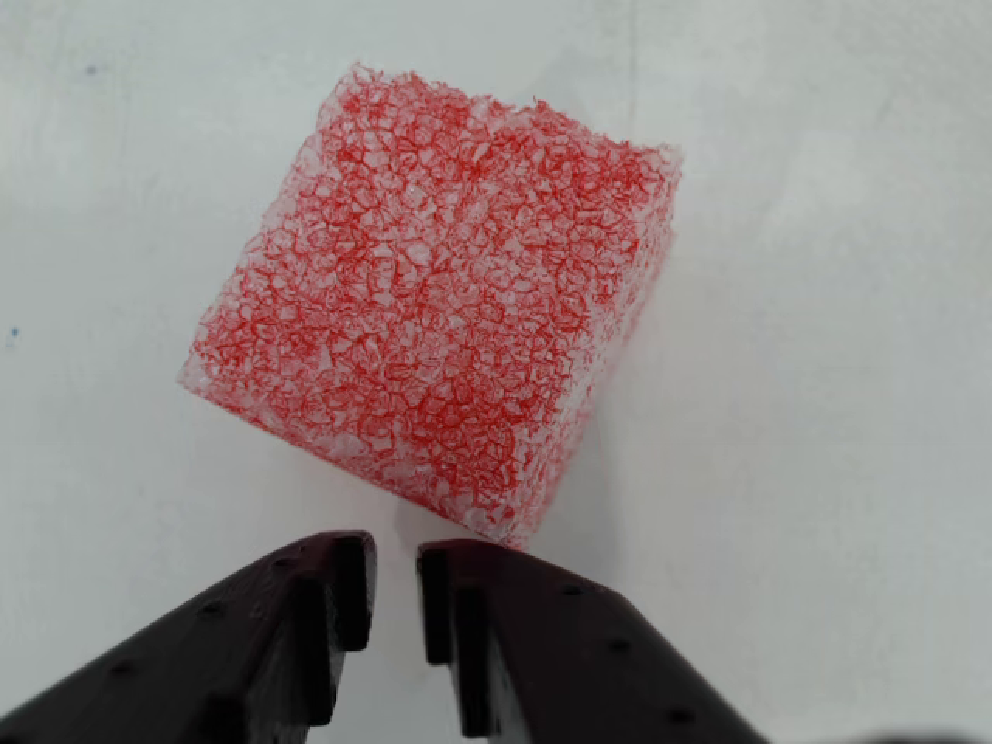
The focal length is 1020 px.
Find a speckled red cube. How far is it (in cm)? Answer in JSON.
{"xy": [425, 313], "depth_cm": 12.5}
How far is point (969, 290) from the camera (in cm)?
15.9
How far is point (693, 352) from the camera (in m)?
0.161
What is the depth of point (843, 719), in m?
0.153
